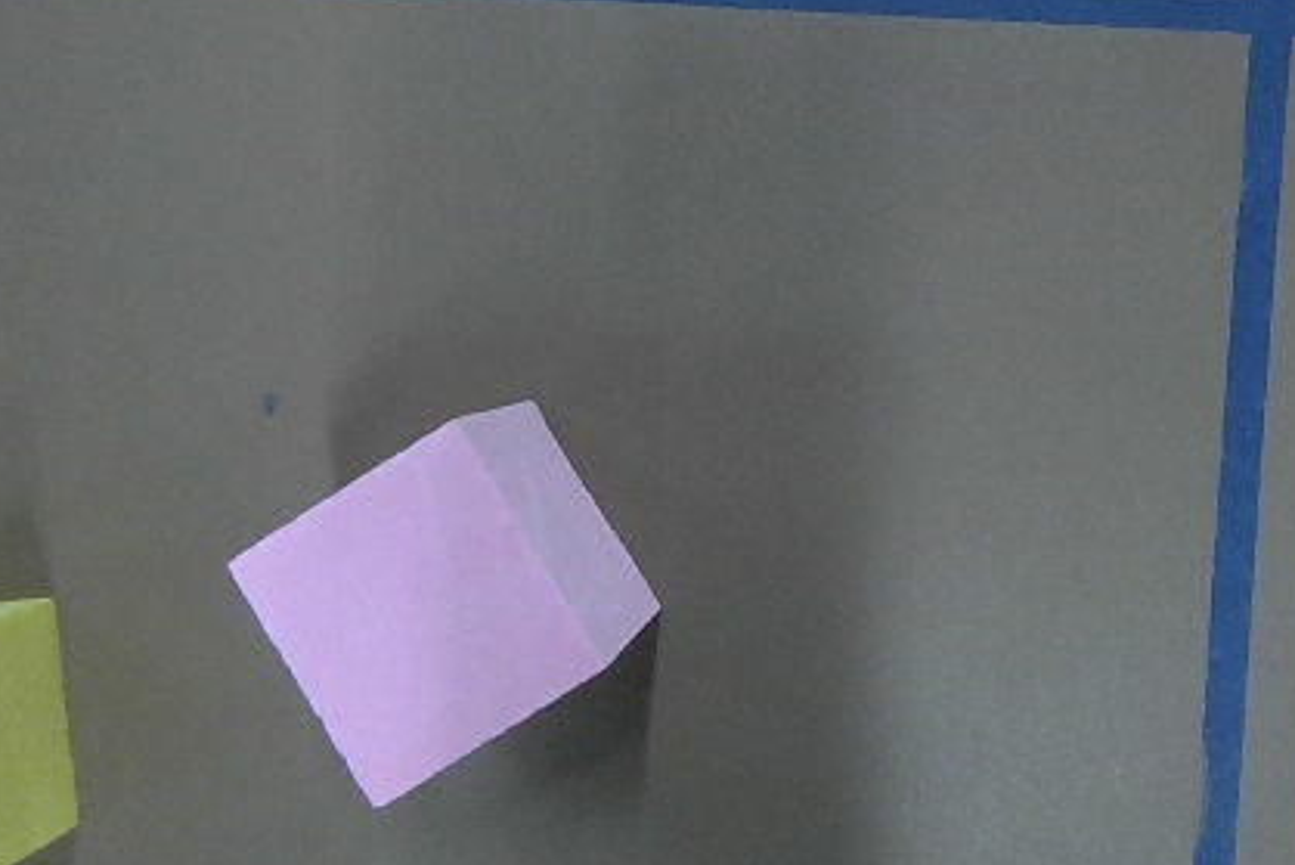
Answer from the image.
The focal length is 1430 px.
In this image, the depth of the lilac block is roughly 30.8 centimetres.
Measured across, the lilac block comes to 7.8 centimetres.
